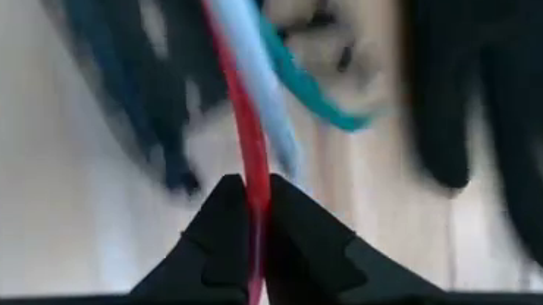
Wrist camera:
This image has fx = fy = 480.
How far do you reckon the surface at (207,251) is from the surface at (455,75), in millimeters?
The actual distance between the surface at (207,251) and the surface at (455,75) is close to 135 millimeters.
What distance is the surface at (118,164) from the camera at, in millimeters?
The range from the camera to the surface at (118,164) is 131 millimeters.
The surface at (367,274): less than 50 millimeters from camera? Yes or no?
No
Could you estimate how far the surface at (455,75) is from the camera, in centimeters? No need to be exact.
The z-distance from the camera to the surface at (455,75) is 18 centimeters.
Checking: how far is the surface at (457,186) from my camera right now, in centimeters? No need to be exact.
The surface at (457,186) has a depth from the camera of 18 centimeters.
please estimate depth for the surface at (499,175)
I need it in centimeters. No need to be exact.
From the lens, the surface at (499,175) is about 20 centimeters away.
